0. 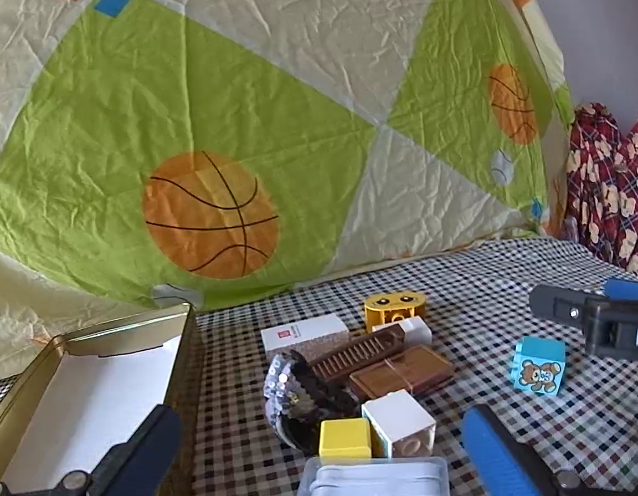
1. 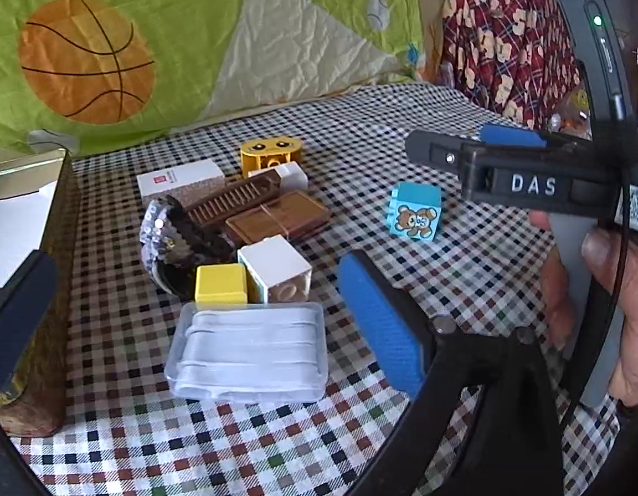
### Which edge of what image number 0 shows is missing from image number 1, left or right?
left

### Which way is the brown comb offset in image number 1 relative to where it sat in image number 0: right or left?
left

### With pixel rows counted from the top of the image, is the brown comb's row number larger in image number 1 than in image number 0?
no

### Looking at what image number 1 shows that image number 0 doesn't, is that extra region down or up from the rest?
down

